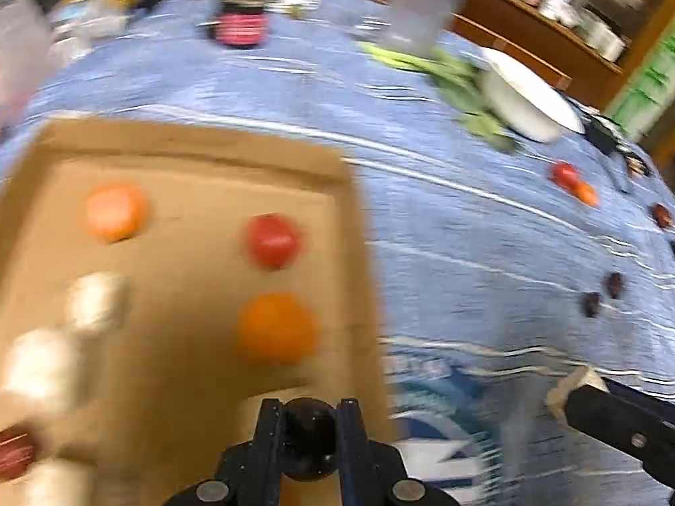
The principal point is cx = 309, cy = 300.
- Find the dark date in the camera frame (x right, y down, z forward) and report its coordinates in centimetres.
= (0.0, 4.0, 11.3)
